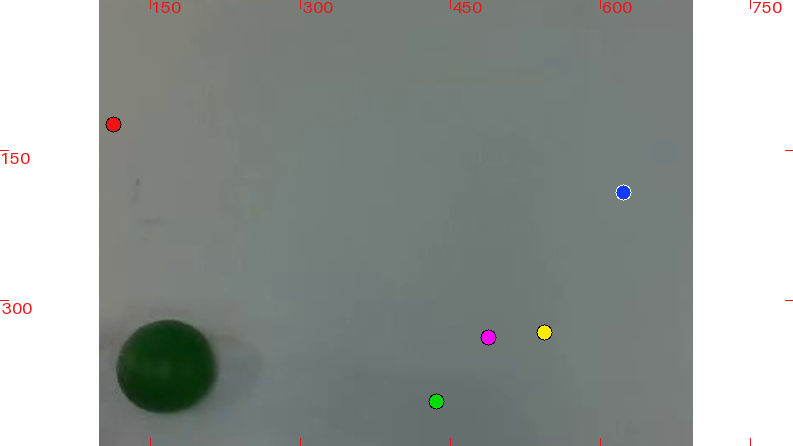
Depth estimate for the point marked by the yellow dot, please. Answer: About 20.2 inches from the camera.
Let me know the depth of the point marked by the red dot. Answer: Its depth is about 22.9 inches.
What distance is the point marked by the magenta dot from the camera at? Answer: 20.1 inches, roughly.
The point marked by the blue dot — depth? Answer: 22.2 inches.
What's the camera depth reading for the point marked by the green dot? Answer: Maybe 19.3 inches.
